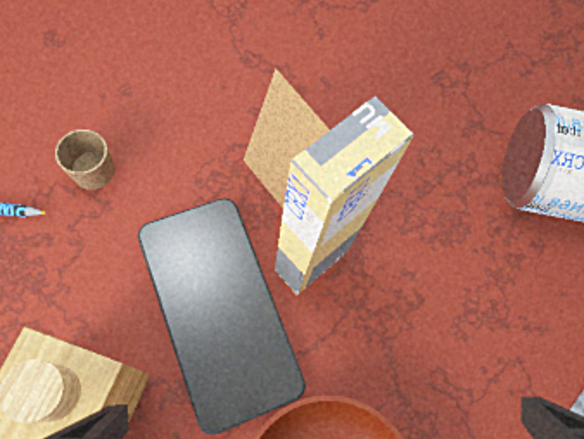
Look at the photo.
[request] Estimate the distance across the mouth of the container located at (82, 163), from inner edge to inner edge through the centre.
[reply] 1.2 in
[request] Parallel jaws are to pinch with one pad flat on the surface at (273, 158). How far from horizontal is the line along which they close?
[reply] 16°
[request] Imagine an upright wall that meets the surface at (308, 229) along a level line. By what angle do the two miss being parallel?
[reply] 0°
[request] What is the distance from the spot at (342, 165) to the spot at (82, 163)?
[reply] 9.5 in
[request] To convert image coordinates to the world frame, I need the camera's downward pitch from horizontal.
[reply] 70°
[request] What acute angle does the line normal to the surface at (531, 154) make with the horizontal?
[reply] 0°
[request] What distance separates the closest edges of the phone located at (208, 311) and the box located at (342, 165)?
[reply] 0.3 in
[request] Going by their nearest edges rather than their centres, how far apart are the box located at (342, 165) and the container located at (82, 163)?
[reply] 5.1 in
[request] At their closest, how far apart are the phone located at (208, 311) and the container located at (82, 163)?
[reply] 1.7 in
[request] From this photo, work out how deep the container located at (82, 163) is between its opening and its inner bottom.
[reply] 1.1 in
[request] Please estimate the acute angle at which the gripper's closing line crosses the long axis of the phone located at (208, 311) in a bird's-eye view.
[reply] 69°
